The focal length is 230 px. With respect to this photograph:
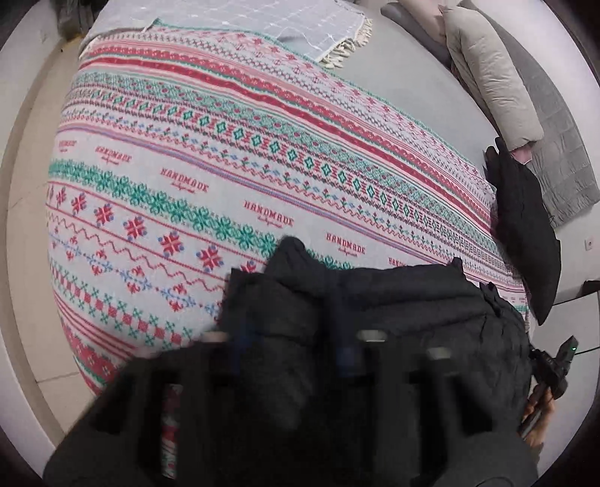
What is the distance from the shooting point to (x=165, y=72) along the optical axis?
0.172 meters

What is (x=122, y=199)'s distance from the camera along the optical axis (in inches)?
4.93

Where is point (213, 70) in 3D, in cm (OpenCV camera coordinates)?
(-8.7, -18.5, 19.7)

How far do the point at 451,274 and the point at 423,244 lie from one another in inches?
1.90

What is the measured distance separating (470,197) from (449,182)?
0.262 feet

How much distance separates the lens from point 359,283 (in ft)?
0.516

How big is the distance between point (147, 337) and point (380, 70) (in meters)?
0.555

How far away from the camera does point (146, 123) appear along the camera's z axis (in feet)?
0.490

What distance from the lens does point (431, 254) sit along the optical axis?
0.741 ft

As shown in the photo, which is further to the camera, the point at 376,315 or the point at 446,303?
the point at 446,303

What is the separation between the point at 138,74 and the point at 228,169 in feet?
0.555

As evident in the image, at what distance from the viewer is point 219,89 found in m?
0.192

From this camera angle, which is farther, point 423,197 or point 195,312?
point 423,197

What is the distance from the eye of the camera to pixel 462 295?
199 millimetres

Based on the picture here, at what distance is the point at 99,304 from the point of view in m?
0.100

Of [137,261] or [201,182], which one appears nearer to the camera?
[137,261]

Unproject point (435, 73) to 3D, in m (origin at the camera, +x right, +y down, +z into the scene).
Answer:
(0.571, -0.648, 0.600)

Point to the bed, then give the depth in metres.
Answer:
(405, 86), 0.385 metres
